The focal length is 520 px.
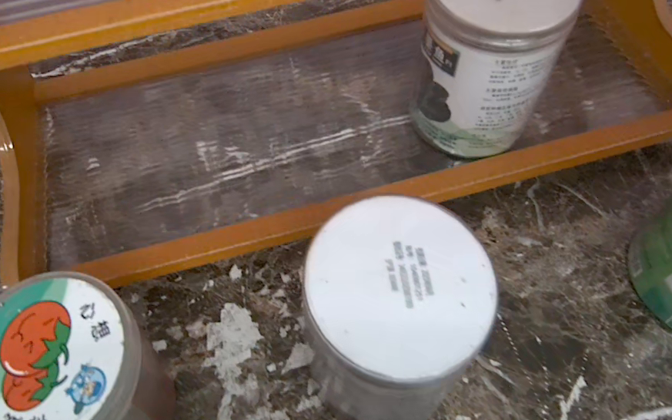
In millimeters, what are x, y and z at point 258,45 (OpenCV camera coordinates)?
(-66, -125, 419)

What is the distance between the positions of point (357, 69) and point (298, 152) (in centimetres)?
8.9

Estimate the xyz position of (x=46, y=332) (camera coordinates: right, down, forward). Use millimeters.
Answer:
(-132, 52, 223)

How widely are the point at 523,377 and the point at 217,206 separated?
0.715 ft

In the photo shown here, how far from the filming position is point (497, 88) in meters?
0.315

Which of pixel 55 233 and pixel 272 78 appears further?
pixel 272 78

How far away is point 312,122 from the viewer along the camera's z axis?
39.8 centimetres

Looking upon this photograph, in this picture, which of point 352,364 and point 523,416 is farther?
point 523,416

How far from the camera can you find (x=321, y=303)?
221 mm

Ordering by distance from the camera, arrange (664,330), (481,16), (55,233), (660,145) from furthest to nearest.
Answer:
(660,145) → (55,233) → (664,330) → (481,16)

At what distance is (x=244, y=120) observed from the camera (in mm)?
399

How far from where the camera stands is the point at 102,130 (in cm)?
39.2

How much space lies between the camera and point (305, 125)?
1.302 feet

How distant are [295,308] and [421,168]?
133 millimetres

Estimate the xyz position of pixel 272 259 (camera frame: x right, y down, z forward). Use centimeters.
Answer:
(-4.4, 3.1, 34.2)

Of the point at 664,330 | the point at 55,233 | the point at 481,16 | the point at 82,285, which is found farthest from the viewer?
the point at 55,233

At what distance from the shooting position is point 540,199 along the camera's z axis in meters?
0.371

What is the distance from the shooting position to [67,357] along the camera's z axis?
0.714ft

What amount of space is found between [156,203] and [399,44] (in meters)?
0.231

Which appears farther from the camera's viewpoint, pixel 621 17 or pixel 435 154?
pixel 621 17

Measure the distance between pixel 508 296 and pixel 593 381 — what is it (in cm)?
6.2

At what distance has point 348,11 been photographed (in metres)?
0.440

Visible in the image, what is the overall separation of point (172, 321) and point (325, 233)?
13.7 centimetres
